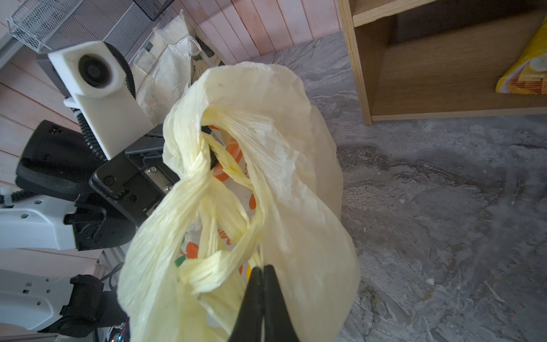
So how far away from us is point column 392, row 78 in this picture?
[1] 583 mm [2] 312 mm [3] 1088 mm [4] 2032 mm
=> 2
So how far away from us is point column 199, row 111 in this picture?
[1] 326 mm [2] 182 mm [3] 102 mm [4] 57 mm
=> 3
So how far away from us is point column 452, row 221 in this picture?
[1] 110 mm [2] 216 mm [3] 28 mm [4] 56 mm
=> 2
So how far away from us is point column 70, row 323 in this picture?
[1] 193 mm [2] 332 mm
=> 2
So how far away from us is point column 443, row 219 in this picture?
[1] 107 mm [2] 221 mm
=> 2
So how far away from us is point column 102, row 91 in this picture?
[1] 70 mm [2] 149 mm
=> 2
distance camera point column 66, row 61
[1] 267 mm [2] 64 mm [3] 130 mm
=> 3
